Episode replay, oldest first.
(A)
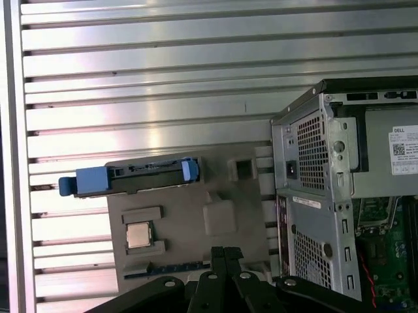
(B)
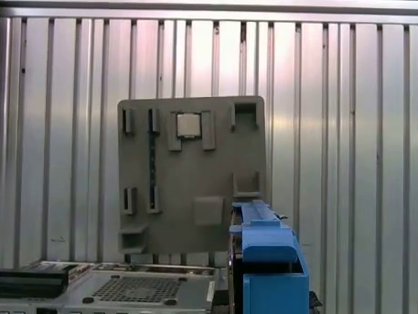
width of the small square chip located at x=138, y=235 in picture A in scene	34 millimetres
